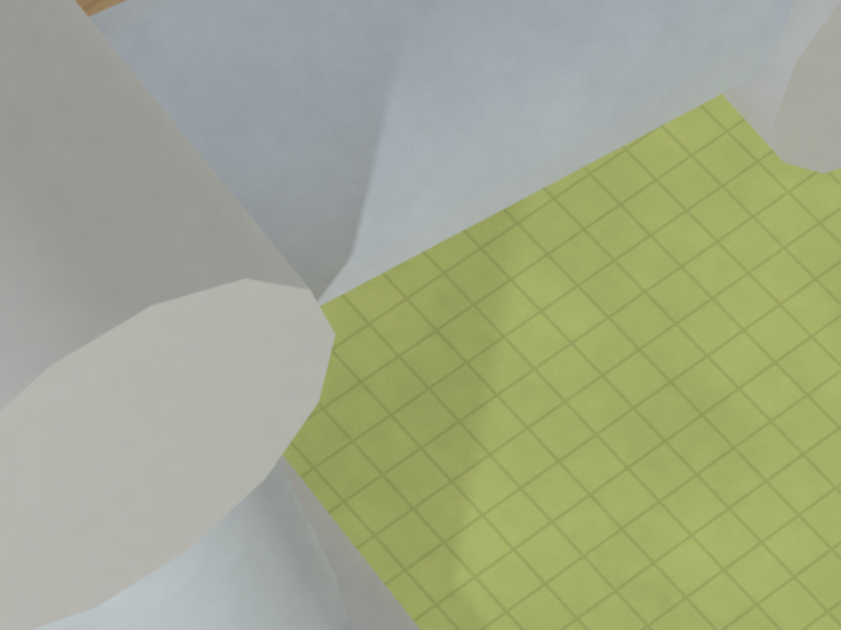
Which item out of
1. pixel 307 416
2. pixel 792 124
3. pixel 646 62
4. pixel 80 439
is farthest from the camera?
pixel 792 124

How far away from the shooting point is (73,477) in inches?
29.68

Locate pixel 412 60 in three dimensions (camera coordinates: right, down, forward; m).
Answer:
(-0.002, -0.055, 0.824)

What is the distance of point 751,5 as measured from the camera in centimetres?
90.9

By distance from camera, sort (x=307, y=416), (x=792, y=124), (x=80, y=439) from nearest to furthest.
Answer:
(x=80, y=439)
(x=307, y=416)
(x=792, y=124)

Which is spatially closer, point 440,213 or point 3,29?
point 3,29

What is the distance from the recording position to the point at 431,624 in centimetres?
122.9

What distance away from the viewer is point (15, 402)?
0.718m

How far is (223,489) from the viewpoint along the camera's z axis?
79.8cm

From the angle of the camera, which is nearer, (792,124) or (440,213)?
(440,213)

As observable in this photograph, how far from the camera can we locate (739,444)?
1.262 meters

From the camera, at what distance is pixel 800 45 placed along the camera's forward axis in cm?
92.3

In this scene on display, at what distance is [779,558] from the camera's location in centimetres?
124.0

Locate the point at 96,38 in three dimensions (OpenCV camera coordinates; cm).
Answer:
(-6.6, -5.7, 78.4)

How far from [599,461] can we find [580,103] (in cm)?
40.5

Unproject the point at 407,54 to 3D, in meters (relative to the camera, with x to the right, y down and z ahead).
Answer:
(-0.003, -0.056, 0.824)

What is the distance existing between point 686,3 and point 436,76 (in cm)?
8.6

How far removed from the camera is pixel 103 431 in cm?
74.8

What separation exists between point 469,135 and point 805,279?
0.475 meters

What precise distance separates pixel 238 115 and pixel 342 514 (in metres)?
0.471

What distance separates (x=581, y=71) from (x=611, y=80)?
0.013m

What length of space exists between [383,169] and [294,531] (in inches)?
5.08
